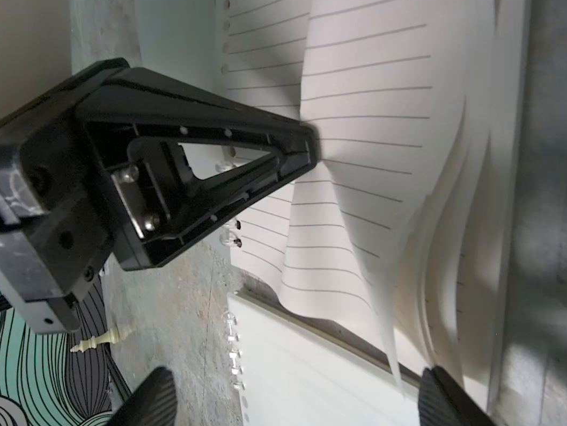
The separation between the fingertips and the lined notebook located at (358, 3) measures 114 mm.
